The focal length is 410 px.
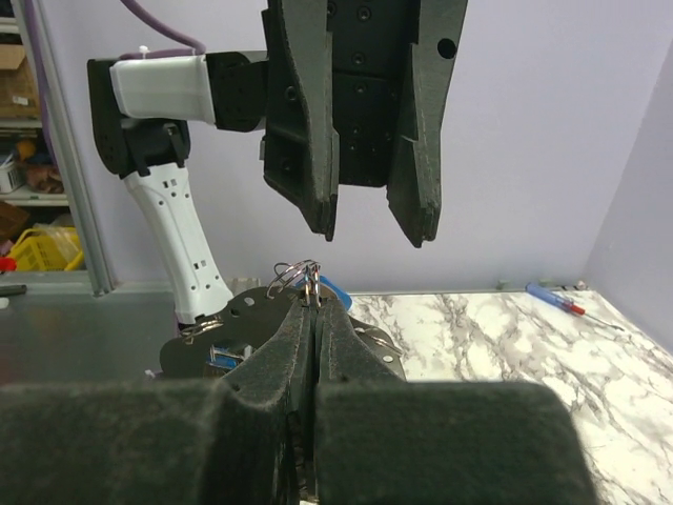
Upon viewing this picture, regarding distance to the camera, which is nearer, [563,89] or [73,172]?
[73,172]

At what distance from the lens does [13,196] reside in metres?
2.047

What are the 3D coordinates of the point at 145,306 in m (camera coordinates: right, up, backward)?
(-0.364, -0.096, -0.770)

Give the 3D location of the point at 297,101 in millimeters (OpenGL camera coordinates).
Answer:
(-18, 66, -176)

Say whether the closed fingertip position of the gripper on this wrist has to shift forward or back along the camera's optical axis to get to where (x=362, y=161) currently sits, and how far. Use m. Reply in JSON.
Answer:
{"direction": "forward", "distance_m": 0.048}

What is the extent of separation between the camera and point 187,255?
0.508 meters

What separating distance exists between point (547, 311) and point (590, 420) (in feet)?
0.866

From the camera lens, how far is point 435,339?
0.733 m

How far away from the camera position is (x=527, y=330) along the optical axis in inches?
30.20

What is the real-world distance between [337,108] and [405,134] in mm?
43

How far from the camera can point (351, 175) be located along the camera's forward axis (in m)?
0.200

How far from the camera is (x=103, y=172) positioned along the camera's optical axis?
71.3cm

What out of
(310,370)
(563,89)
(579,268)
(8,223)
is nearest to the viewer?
(310,370)

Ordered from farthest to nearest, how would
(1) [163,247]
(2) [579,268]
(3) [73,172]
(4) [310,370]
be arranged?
(2) [579,268] > (3) [73,172] > (1) [163,247] > (4) [310,370]

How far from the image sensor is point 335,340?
0.330 ft

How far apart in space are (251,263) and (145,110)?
457 mm

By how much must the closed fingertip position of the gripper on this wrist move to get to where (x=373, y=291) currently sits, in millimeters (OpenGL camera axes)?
(80, -60, -756)

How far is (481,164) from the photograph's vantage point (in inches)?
31.17

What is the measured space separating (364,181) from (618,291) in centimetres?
88.0

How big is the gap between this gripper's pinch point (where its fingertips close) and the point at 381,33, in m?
0.121

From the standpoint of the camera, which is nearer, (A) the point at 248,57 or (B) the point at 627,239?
(A) the point at 248,57

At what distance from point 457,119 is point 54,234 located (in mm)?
2046

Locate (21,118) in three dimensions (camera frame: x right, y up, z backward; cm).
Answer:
(-151.7, 65.4, -194.1)

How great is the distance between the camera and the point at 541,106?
2.456 feet

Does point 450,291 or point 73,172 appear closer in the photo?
point 73,172

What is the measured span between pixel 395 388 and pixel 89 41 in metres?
0.776

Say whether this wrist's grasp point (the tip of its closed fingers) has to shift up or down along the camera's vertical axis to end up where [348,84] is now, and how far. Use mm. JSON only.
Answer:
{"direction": "up", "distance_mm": 96}
